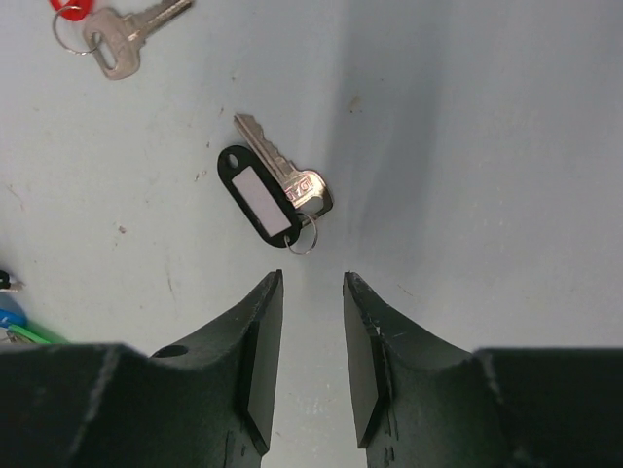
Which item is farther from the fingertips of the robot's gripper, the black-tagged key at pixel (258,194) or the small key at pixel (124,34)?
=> small key
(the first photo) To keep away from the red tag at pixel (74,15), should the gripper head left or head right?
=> right
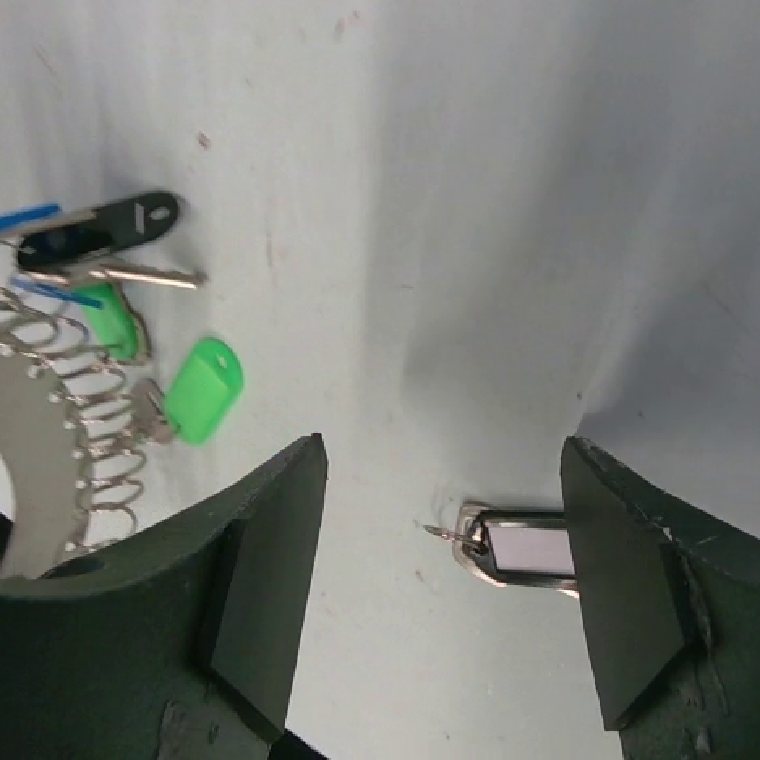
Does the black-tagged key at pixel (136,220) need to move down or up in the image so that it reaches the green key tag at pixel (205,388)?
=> down
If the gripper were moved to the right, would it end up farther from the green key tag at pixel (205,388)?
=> Yes
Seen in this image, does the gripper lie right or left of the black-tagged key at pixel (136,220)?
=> right
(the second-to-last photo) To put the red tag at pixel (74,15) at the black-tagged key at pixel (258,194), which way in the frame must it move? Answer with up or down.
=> down
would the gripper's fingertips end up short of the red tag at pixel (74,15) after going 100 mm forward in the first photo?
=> No
